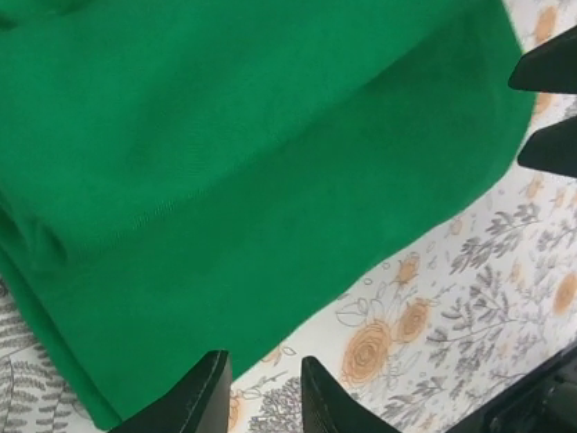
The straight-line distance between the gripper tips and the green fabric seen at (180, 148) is 60 millimeters.
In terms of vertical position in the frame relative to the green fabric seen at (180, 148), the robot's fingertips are further down.
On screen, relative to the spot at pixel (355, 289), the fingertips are lower.
